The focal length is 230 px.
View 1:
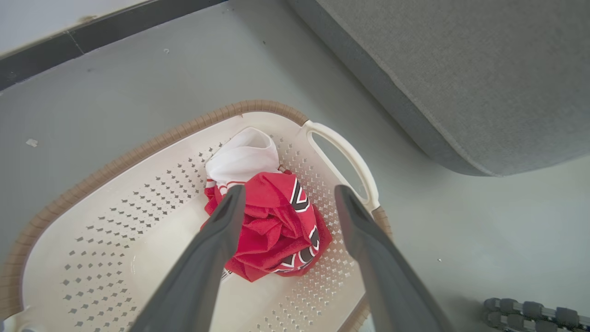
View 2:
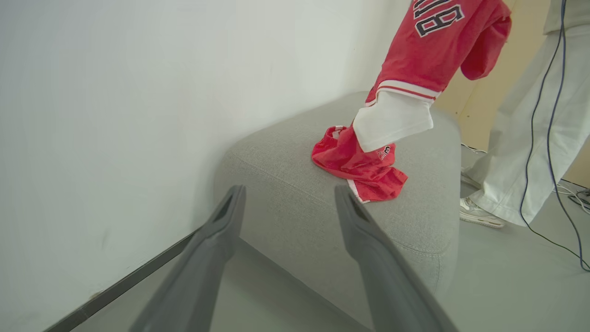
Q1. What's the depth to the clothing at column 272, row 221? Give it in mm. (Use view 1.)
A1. Depth: 235 millimeters.

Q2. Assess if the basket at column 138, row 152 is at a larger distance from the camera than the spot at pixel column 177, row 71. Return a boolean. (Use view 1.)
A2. false

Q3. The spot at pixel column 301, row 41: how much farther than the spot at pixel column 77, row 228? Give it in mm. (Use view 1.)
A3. That's about 312 millimeters.

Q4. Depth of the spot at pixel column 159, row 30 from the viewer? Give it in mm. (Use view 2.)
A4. It's roughly 375 millimeters from the lens.

